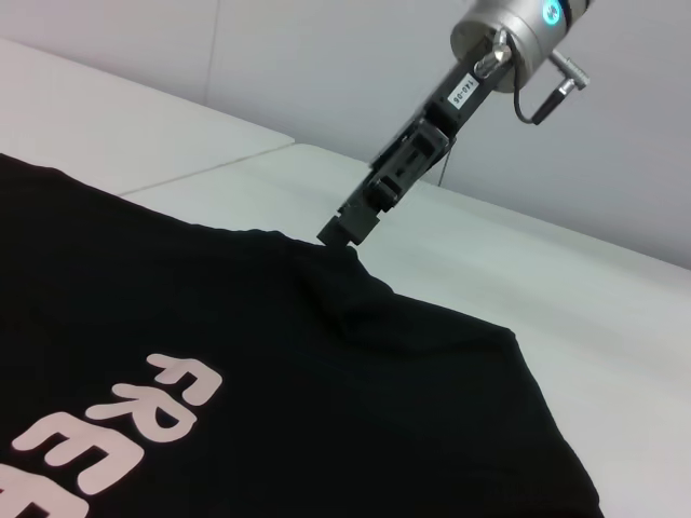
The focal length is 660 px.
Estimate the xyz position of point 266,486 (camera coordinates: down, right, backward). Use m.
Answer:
(0.102, -0.033, -0.303)

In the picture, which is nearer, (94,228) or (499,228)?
(94,228)

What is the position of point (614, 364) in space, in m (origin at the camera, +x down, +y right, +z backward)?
(0.077, 0.211, -0.506)

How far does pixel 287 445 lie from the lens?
0.33m

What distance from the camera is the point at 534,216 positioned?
2.791 ft

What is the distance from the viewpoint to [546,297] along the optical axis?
1.970 ft

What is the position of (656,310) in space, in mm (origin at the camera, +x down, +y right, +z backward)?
(45, 304, -632)

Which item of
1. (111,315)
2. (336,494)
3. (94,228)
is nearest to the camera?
(336,494)

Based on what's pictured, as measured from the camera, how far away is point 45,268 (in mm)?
435

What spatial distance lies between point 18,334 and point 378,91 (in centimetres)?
61.0

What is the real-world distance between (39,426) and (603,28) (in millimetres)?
714

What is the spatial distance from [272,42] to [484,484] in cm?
70.9

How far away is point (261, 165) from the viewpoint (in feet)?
2.49

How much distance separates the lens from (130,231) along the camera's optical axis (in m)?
0.51

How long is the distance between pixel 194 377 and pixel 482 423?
0.546 ft

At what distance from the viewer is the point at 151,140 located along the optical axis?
74.4 cm

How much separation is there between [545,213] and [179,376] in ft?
2.01

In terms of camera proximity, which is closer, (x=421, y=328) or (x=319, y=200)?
(x=421, y=328)

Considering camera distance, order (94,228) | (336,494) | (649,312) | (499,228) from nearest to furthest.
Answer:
(336,494) < (94,228) < (649,312) < (499,228)

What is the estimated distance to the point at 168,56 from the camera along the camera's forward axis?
0.95 metres

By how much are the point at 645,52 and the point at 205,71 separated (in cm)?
56.6

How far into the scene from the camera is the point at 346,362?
413 millimetres
